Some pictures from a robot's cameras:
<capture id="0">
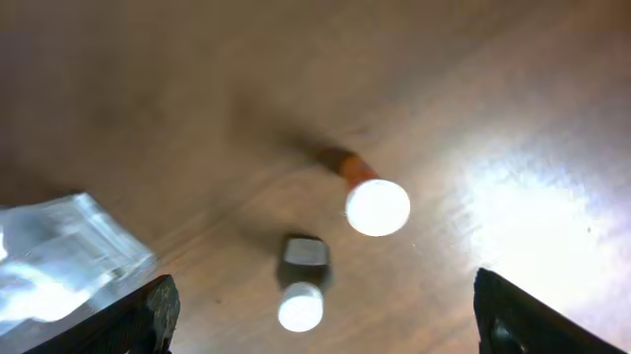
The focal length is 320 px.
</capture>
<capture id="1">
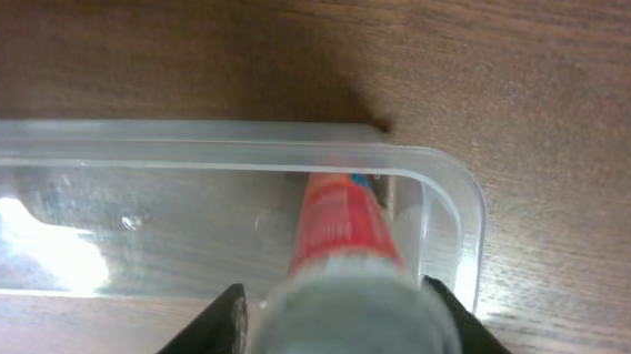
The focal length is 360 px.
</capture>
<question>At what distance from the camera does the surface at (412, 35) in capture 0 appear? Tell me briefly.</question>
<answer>Roughly 29.6 centimeters from the viewpoint.</answer>
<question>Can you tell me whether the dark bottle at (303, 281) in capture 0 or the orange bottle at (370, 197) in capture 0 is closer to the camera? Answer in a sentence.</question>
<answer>The orange bottle is the nearer one.</answer>
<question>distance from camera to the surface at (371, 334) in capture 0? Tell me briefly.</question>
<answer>Somewhere near 35.9 centimeters.</answer>
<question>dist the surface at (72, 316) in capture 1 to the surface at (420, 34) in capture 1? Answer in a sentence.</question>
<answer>The distance is about 27.7 centimeters.</answer>
